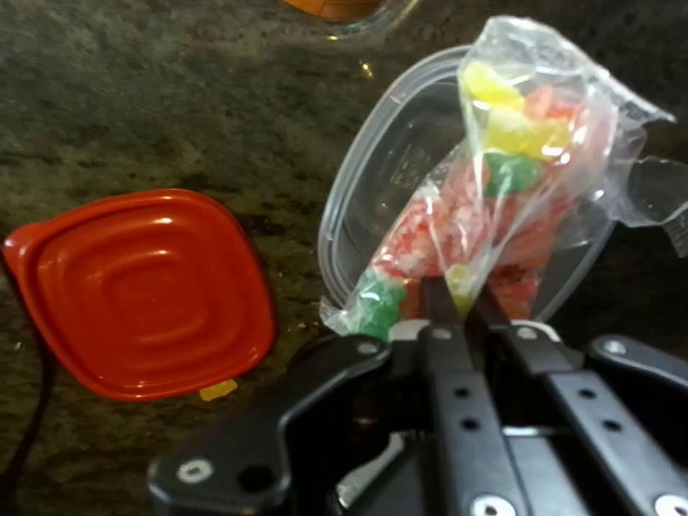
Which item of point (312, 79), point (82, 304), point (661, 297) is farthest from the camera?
point (661, 297)

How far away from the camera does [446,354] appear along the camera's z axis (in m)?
0.12

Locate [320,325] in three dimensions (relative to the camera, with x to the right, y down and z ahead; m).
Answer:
(-0.018, 0.052, 0.406)

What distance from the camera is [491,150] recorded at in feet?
0.50

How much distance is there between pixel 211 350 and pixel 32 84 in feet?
0.68

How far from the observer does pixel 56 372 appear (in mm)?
399

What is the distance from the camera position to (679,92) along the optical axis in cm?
35.7

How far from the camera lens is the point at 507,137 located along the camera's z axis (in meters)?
0.15

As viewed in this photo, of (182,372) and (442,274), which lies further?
(182,372)

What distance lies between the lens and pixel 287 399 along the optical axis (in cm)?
10.2

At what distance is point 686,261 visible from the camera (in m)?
0.42

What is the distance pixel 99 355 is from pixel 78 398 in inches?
2.01

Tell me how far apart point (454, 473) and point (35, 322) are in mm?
385

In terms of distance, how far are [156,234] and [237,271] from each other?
0.193 ft

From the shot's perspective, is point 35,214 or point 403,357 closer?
point 403,357

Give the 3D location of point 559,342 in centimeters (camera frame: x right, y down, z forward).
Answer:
(5.2, 2.1, 12.7)

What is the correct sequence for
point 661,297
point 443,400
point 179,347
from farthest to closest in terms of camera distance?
point 661,297, point 179,347, point 443,400

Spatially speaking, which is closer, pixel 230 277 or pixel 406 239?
pixel 406 239

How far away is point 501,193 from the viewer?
0.15 m

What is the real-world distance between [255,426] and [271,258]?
0.29m

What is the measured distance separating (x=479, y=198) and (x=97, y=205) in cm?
27.0

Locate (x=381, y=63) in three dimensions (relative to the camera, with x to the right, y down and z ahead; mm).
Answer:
(24, -121, 328)

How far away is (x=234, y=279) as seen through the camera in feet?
1.22
